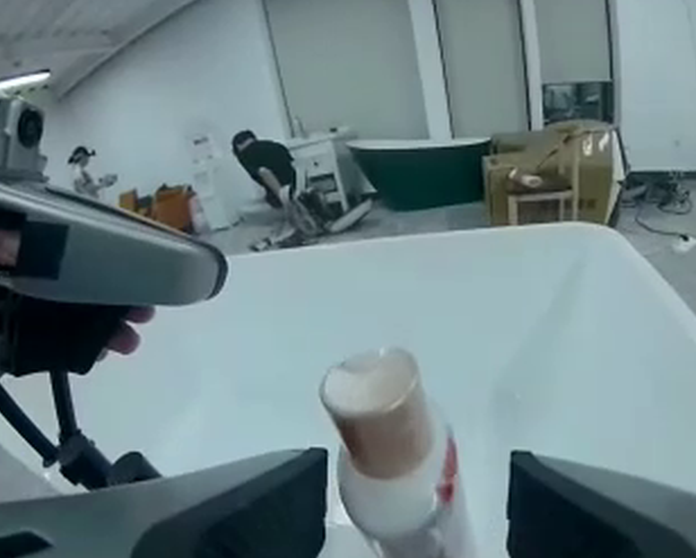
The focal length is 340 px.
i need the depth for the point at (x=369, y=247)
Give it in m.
0.86
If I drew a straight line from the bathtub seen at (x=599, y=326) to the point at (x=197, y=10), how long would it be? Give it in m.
4.88
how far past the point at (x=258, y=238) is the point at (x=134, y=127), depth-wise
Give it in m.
0.84
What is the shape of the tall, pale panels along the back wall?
Rectangular
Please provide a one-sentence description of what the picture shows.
A gripper's jaws are positioned around a bottle-like container over a large white basin, while people, a green tub and cardboard packaging are visible in the room behind.
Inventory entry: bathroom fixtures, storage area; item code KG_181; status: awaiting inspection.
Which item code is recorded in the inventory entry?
KG_181
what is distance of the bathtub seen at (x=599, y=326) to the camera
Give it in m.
0.54
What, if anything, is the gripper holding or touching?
A whitish bottle appears between its jaws; contact is unclear
